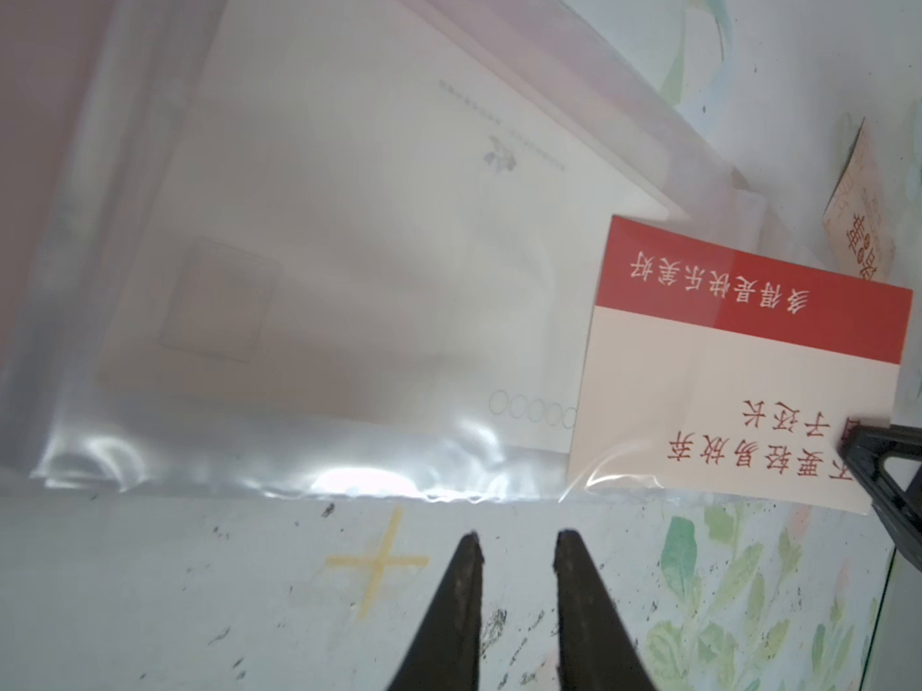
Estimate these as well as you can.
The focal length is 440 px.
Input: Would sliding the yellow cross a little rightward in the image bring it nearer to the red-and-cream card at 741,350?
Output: Yes.
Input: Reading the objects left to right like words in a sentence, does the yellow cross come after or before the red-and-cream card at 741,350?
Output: Before.
